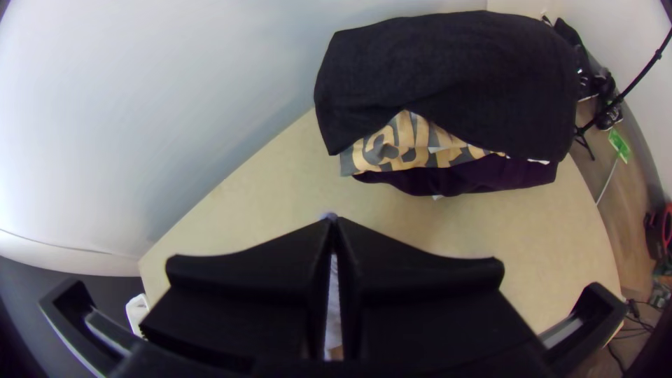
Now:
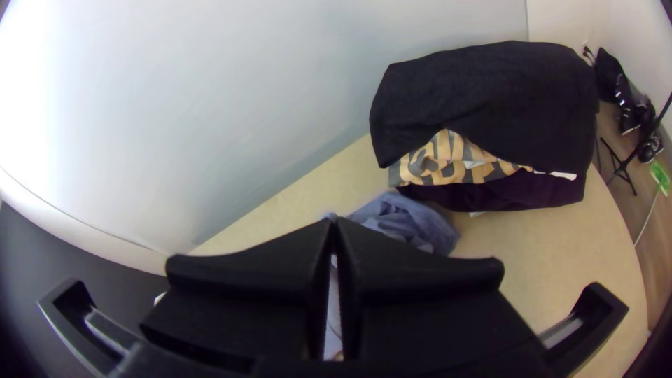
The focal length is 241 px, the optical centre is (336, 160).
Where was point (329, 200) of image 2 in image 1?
[277, 186]
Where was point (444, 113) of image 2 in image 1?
[406, 93]
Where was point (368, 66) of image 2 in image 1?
[311, 34]
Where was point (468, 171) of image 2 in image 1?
[432, 156]
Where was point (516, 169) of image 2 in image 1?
[487, 153]
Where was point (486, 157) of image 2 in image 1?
[454, 142]
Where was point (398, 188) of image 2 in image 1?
[353, 176]
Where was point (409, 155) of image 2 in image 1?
[363, 140]
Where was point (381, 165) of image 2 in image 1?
[331, 153]
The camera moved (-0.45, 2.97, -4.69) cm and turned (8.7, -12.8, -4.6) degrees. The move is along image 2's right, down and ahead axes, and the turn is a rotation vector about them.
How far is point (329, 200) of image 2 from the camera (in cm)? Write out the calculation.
In image 1: (277, 186)
Lens distortion: small
With the camera's turn undone = (277, 186) rotated by (-8.7, 12.8, 4.6) degrees = (328, 220)
Disparity in y = 220 - 200 = 20 px
Pixels from centre = 220 - 160 = 60 px
Depth = (focal length * move down - pixels from centre * move ahead) / disparity = (241 * 2.97 - 60 * (-4.69)) / 20 = (715.77 - (-281.4)) / 20 = 997.17 / 20 = 49.9 cm
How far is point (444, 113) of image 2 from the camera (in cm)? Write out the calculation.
In image 1: (406, 93)
Lens distortion: too large to triangulate
Depth by eye: about 25.8 cm
